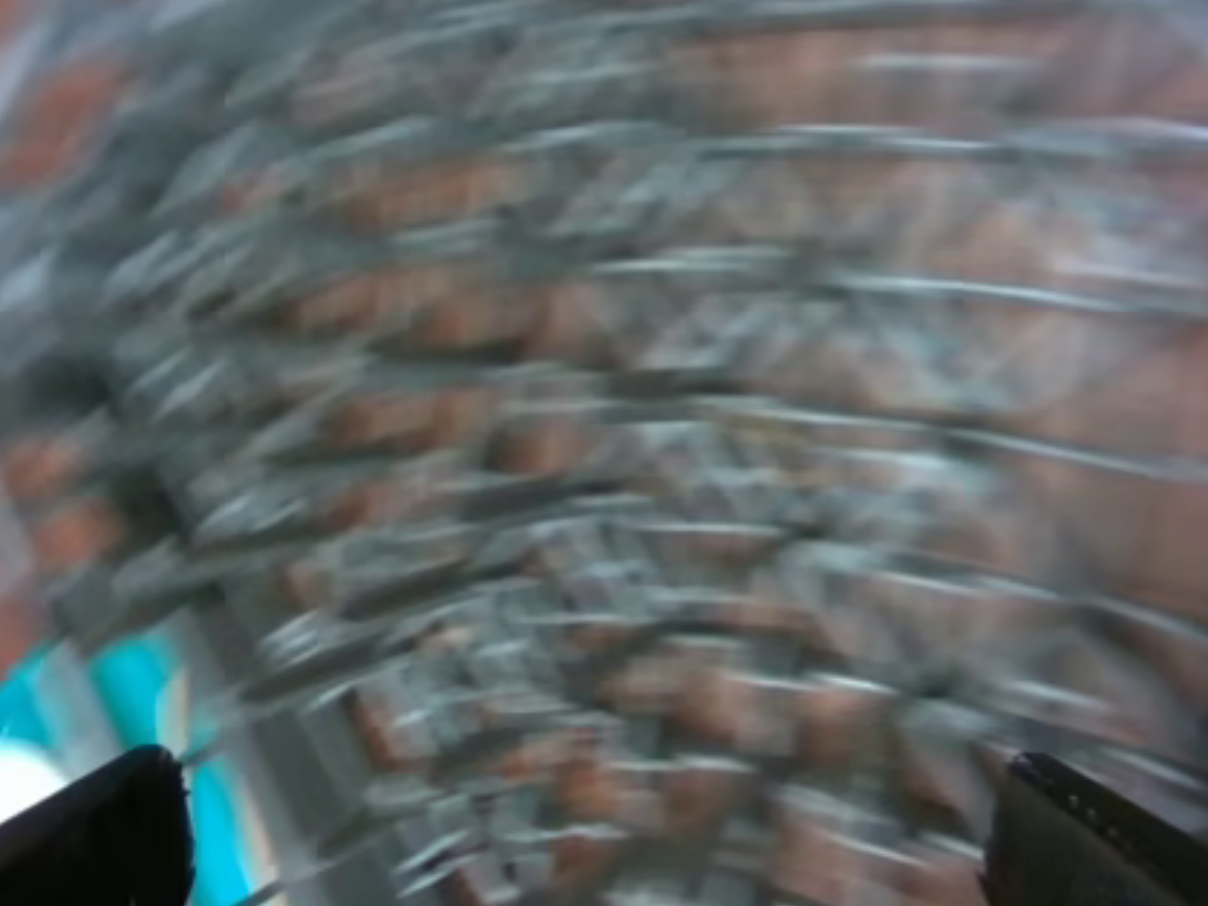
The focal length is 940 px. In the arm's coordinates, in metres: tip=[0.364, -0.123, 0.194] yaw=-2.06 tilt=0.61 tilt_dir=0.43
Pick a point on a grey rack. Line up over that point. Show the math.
Grey rack: pixel (678, 376)
Spot straight below the gripper: (921, 540)
Offset right in the image ≈ -0.075 m
Offset up in the image ≈ 0.046 m
Image right, in the arm's axes = (cos(yaw), sin(yaw)) = (cos(-2.06), sin(-2.06)) = (-0.470, -0.883)
Image up, in the arm's axes = (-sin(yaw), cos(yaw)) = (0.883, -0.470)
Move = offset right × image right + offset up × image up = -0.075 × (-0.470, -0.883) + 0.046 × (0.883, -0.470) = (0.076, 0.045) m
New position = tip + move = (0.364, -0.123) + (0.076, 0.045) = (0.440, -0.078) m
Distance to move = √(0.076² + 0.045²) = 0.088 m
Lined up before the move (within 0.02 m)? 0.088 ≥ 0.02, so no
